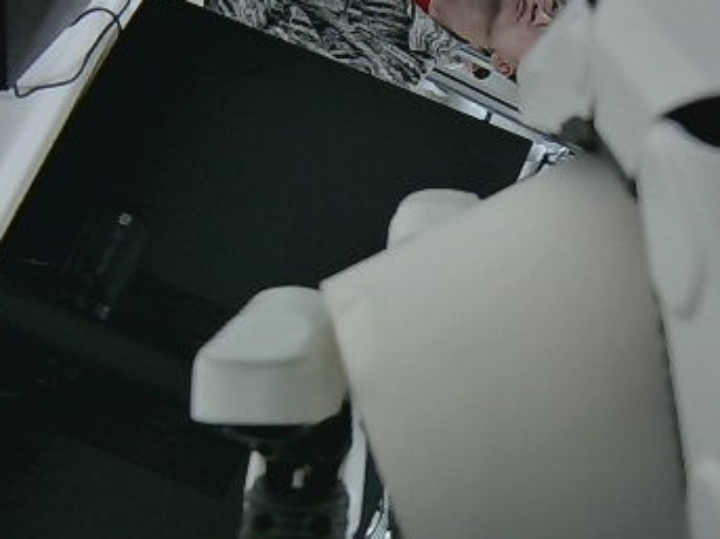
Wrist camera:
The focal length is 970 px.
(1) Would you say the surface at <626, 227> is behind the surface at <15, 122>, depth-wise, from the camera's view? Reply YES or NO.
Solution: NO
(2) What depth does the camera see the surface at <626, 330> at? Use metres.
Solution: 0.108
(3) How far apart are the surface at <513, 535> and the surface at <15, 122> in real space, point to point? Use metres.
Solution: 0.851
